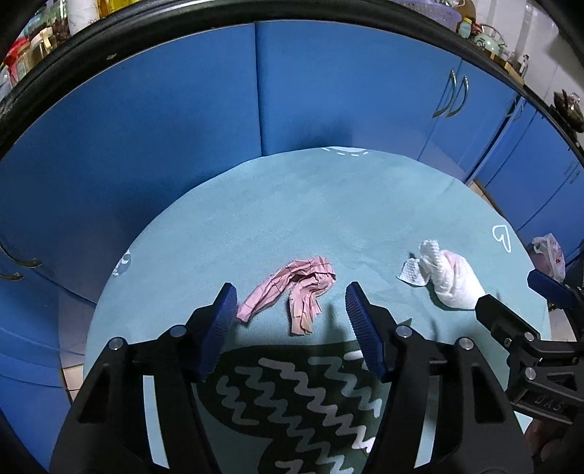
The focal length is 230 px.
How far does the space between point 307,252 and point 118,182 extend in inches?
7.50

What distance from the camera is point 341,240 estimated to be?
184 mm

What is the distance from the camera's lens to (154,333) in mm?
137

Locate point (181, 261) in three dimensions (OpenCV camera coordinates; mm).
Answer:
(-90, 22, 169)

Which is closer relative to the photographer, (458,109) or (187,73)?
(187,73)

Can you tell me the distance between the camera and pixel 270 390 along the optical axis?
0.124 m

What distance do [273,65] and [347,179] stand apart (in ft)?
0.440

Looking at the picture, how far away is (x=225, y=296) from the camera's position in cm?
10.0

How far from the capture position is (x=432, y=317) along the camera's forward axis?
15.0cm

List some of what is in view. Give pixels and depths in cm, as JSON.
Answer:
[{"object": "crumpled pink checked paper scrap", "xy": [295, 287], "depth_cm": 14.0}]

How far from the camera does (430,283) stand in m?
0.164

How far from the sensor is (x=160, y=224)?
188 millimetres

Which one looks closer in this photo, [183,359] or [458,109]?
[183,359]

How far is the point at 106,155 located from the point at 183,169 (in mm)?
83

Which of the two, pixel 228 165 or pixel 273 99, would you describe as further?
pixel 228 165

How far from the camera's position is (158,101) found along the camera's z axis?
0.133 metres

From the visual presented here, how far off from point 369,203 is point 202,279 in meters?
0.163

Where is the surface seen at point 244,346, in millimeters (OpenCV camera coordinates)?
(-32, 76, 139)
